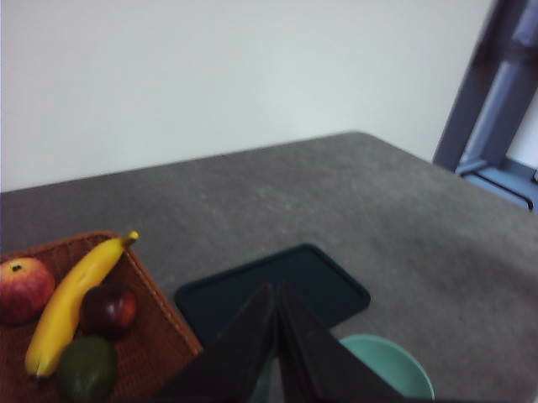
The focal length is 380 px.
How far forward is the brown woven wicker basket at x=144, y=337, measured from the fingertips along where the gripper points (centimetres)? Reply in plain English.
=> Looking down the gripper's axis, the fingertips are behind the brown woven wicker basket at x=144, y=337 by 27.1 centimeters.
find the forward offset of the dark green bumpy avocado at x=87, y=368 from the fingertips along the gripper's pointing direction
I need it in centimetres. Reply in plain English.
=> The remaining forward travel before the fingers are even with the dark green bumpy avocado at x=87, y=368 is 19.1 centimeters.
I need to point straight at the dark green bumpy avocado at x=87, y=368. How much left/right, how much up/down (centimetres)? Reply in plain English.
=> To line the gripper up with the dark green bumpy avocado at x=87, y=368, it should move 18.6 centimeters to the left and 21.5 centimeters down.
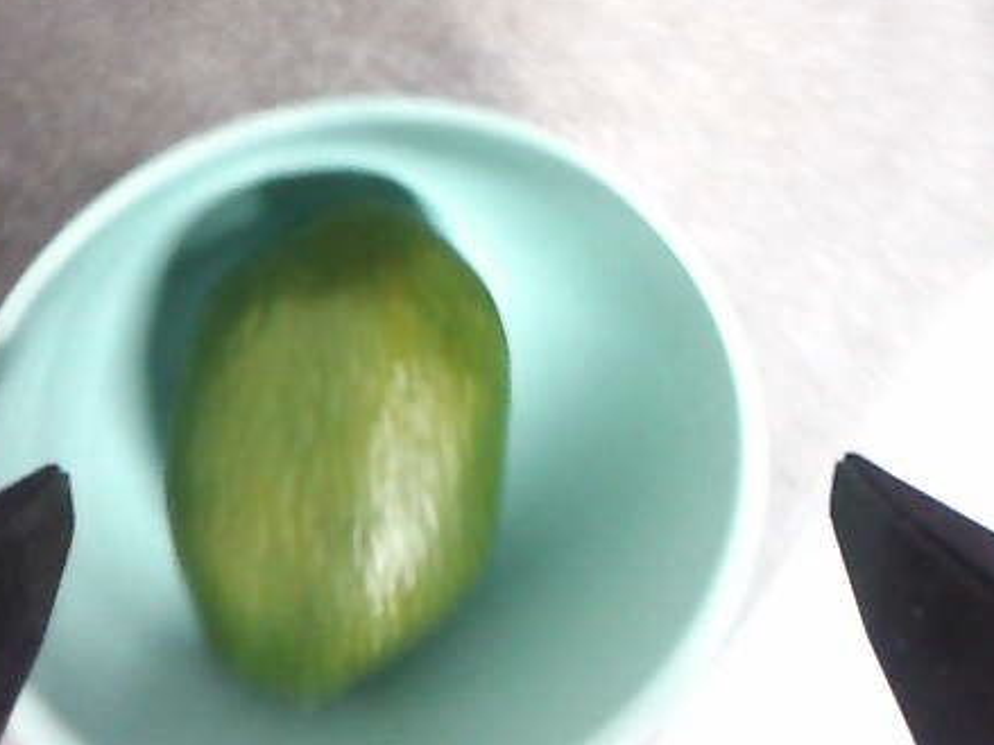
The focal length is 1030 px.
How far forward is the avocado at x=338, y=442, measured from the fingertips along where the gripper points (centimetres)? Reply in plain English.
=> Looking down the gripper's axis, the fingertips are behind the avocado at x=338, y=442 by 3.4 centimeters.
